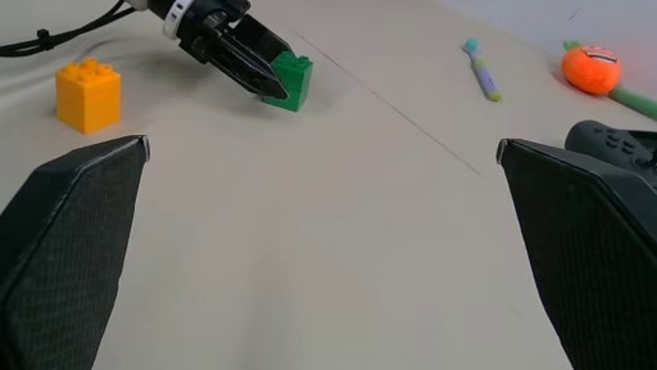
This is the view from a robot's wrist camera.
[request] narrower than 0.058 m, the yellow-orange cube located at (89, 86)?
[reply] yes
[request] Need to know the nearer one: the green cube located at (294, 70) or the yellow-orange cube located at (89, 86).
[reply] the yellow-orange cube
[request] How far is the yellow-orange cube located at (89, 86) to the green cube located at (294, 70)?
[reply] around 16.0 cm
